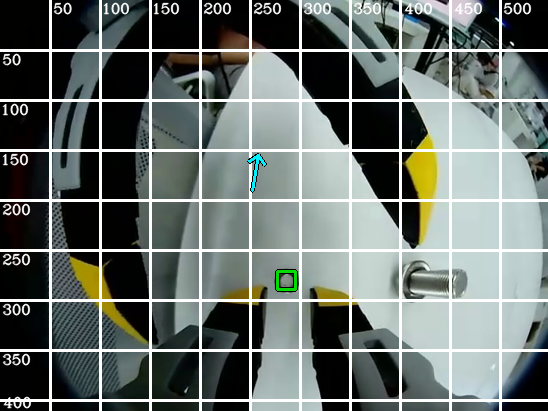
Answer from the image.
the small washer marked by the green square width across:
1.9 cm
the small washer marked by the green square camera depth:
13.4 cm
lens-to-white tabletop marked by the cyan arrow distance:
16.8 cm
